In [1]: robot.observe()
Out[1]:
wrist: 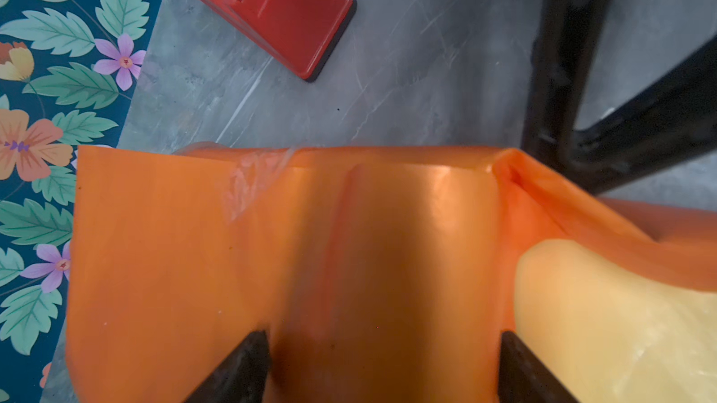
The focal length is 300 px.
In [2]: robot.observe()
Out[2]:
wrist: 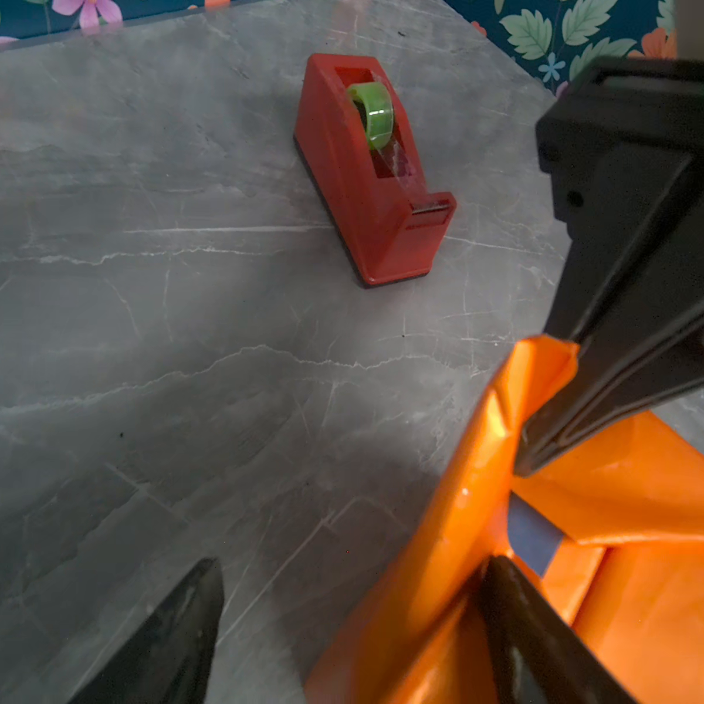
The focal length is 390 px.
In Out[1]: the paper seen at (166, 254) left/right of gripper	left
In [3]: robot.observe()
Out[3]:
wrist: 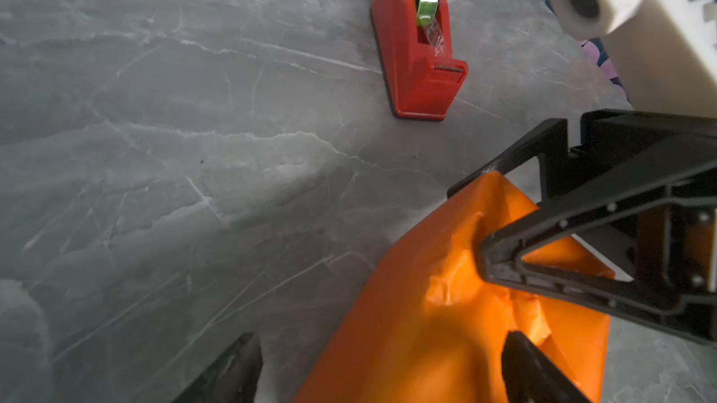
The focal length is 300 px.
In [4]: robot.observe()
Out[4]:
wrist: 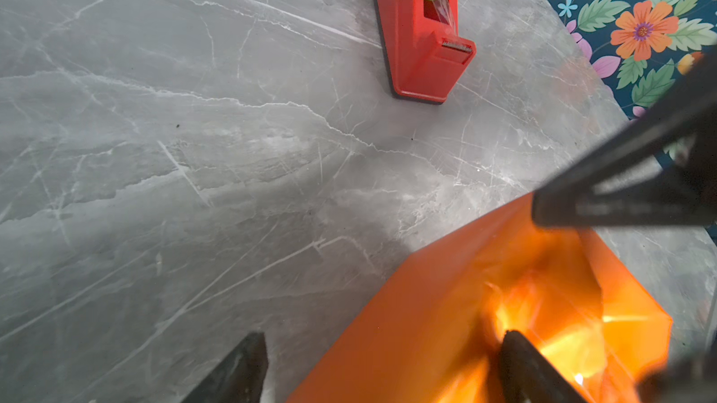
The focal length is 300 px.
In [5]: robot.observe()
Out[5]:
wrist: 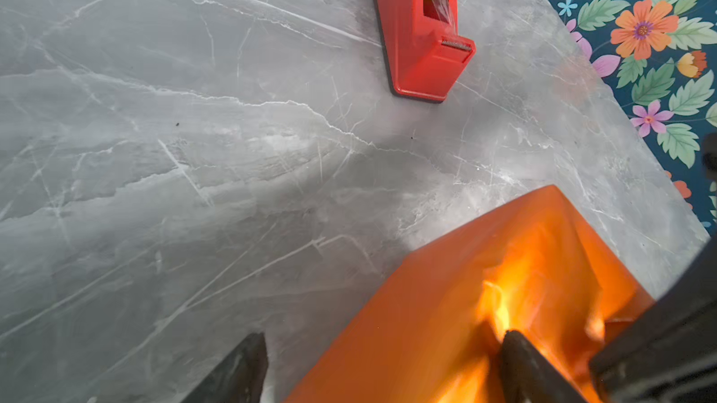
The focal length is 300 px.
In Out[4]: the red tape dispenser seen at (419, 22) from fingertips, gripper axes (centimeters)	right 3.4, then up 8.3, then forward 23.7
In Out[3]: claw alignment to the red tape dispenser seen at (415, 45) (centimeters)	right 3.3, then up 6.5
